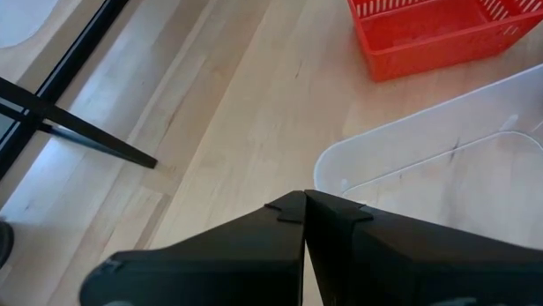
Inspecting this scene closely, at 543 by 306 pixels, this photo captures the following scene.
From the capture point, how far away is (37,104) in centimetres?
18.5

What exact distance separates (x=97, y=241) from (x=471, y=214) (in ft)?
1.090

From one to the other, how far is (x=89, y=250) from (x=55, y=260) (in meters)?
0.038

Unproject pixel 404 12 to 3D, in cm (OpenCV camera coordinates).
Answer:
(14.4, -15.2, 30.8)

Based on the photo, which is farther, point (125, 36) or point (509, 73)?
point (125, 36)

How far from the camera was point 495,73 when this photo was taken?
10.70 inches

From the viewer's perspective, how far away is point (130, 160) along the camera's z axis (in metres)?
0.288

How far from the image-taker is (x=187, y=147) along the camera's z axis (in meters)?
0.302

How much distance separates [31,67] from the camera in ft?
0.590

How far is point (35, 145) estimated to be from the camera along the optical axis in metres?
0.348

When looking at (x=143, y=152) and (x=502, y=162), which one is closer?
(x=502, y=162)

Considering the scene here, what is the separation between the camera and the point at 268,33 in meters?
0.353

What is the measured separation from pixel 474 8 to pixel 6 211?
54.7 centimetres

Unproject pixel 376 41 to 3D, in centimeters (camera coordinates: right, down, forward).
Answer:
(11.1, -11.7, 30.0)

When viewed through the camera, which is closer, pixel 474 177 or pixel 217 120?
pixel 474 177

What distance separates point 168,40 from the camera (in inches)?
15.13

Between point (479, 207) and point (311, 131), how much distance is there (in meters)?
0.152
